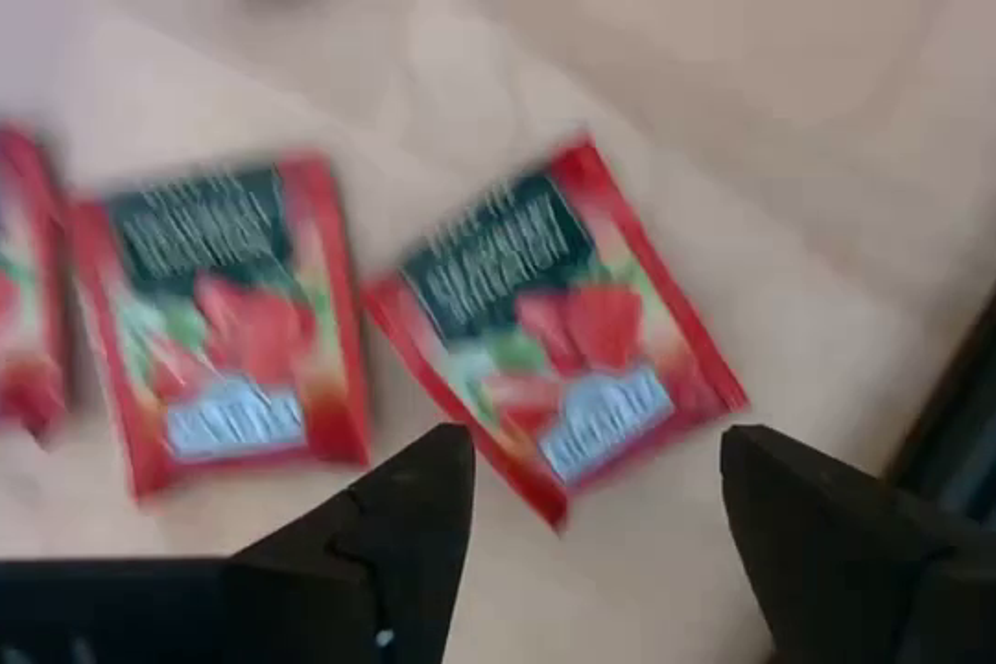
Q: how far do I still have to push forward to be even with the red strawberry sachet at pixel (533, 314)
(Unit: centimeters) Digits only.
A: 4.0
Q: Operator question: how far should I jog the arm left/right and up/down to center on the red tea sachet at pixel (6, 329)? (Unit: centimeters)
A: left 14.1 / up 0.6
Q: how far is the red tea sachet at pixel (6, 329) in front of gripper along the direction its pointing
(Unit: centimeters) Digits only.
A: 4.0
